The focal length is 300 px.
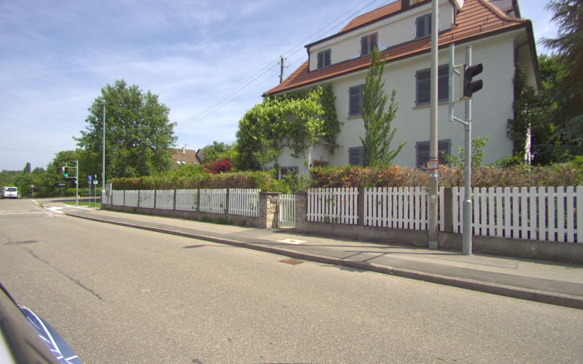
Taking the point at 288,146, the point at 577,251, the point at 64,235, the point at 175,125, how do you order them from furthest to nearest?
the point at 175,125 → the point at 288,146 → the point at 64,235 → the point at 577,251

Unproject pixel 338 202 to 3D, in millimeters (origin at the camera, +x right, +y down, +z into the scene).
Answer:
(1467, 596, 8640)

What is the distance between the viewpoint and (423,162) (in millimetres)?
12928

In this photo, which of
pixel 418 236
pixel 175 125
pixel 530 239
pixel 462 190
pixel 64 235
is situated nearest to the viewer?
pixel 530 239

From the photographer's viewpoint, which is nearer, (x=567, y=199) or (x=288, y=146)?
(x=567, y=199)

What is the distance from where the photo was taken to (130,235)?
35.7 feet

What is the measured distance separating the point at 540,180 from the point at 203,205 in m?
11.5

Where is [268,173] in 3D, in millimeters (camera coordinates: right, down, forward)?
(-804, -338, 13516)

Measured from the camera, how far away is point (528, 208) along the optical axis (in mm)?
5876

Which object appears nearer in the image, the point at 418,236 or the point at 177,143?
the point at 418,236

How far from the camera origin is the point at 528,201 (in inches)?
231

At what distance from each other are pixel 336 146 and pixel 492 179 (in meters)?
9.29

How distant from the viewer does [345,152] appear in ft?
50.6

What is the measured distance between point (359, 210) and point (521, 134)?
6871mm

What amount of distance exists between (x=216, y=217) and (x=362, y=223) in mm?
6750

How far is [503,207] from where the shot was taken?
6.16m

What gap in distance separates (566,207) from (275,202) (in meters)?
7.70

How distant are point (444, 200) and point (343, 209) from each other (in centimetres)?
260

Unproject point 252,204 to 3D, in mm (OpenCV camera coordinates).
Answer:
(-1279, 834, 11203)

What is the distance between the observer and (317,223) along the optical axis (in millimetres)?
9158

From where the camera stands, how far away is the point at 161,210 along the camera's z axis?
16184mm

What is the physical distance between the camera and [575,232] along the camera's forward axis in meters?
5.44

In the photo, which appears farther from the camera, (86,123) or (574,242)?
(86,123)
